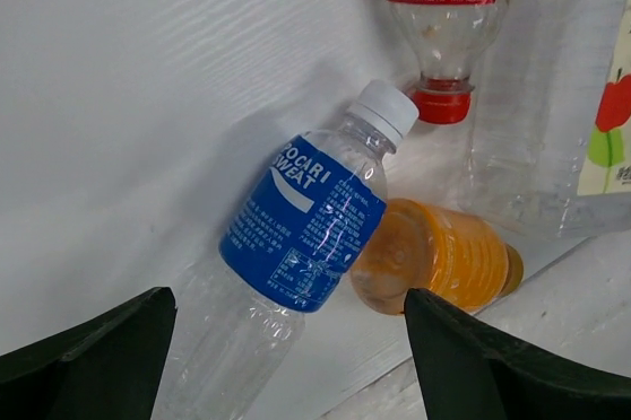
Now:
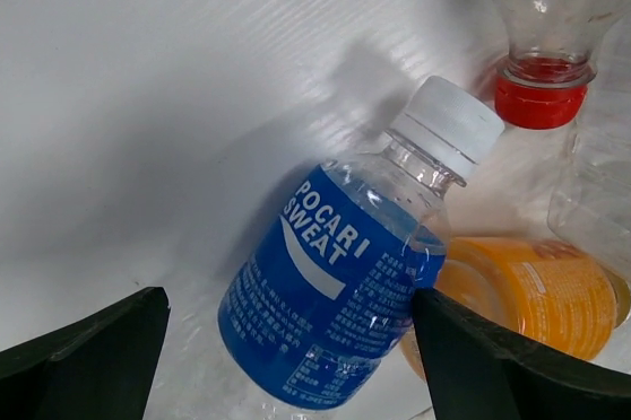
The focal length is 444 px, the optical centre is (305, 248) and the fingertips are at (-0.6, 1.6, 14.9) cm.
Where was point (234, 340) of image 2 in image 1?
[232, 253]
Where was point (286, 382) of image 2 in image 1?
[270, 277]
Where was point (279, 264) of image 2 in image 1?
[268, 194]
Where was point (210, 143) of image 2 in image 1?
[213, 129]
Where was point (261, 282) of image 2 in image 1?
[255, 208]
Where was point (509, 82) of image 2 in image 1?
[421, 92]
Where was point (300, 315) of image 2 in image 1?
[282, 225]
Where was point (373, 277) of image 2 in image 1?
[333, 196]
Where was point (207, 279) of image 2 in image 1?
[206, 230]
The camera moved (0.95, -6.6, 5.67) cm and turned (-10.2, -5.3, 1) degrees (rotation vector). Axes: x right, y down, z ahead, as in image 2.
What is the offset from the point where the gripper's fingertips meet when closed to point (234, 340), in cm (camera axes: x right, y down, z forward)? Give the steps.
Same point in image 1: (232, 253)
Lens distortion: small
Corrected for the turn = (232, 253) rotated by (10.2, 5.3, -1) degrees = (272, 175)
Parallax in y = 175 - 340 = -165 px
Pixels from centre = 175 - 248 = -73 px
Depth = (focal length * move down - pixels from centre * move ahead) / parallax = (444 * (-6.6) - (-73) * 5.67) / (-165) = (-2930.4 - (-413.91)) / (-165) = -2516.49 / (-165) = 15.3 cm
Right of the camera = (x - centre x) * depth / focal length = (234 - 305) * 15.3 / 444 = -2.4 cm
Down from the camera = (y - centre y) * depth / focal length = (340 - 248) * 15.3 / 444 = 3.2 cm
From the fingertips = (right, down, depth) - fingertips = (-2.4, 3.2, 15.3) - (-0.6, 1.6, 14.9) = (-1.8, 1.6, 0.4) cm
Would closing now pinch that exact spot? maybe
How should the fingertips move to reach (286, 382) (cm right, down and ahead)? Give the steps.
Same point in image 1: (270, 277)
Lens distortion: small
Corrected for the turn = (270, 277) rotated by (10.2, 5.3, -1) degrees = (311, 198)
Parallax in y = 198 - 382 = -184 px
Pixels from centre = 198 - 248 = -50 px
Depth = (focal length * move down - pixels from centre * move ahead) / parallax = (444 * (-6.6) - (-50) * 5.67) / (-184) = (-2930.4 - (-283.5)) / (-184) = -2646.9 / (-184) = 14.4 cm
Right of the camera = (x - centre x) * depth / focal length = (286 - 305) * 14.4 / 444 = -0.6 cm
Down from the camera = (y - centre y) * depth / focal length = (382 - 248) * 14.4 / 444 = 4.3 cm
From the fingertips = (right, down, depth) - fingertips = (-0.6, 4.3, 14.4) - (-0.6, 1.6, 14.9) = (0.0, 2.7, -0.5) cm
Would closing now pinch that exact spot? maybe
